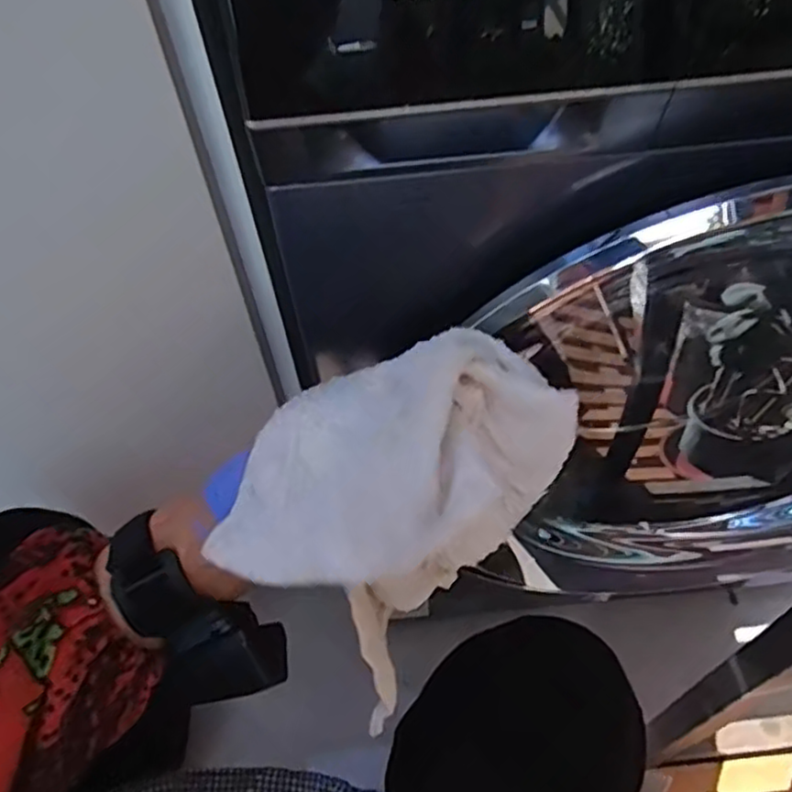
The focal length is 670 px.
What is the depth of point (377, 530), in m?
0.268
